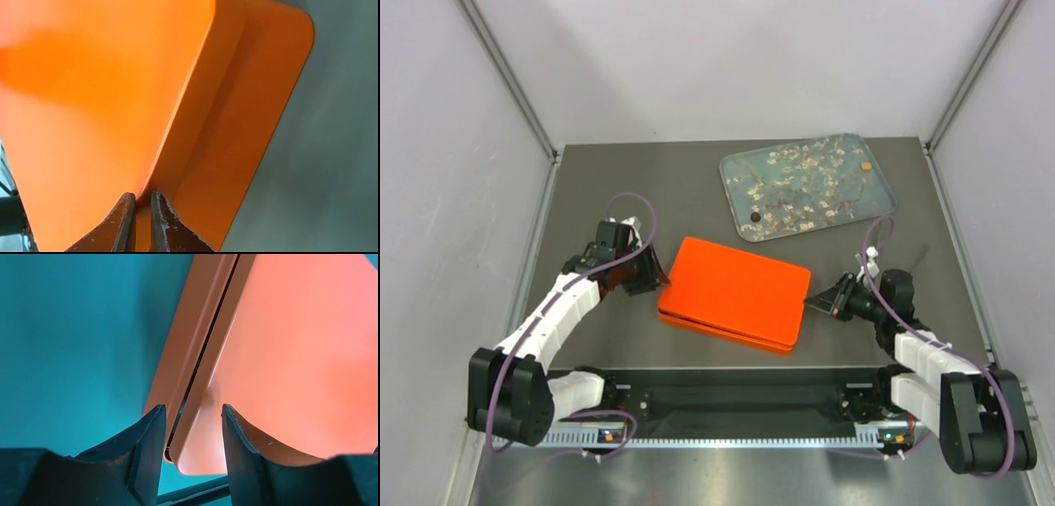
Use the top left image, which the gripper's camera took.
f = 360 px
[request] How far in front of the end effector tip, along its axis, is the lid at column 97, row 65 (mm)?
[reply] 70 millimeters
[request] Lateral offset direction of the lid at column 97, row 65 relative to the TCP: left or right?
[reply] left
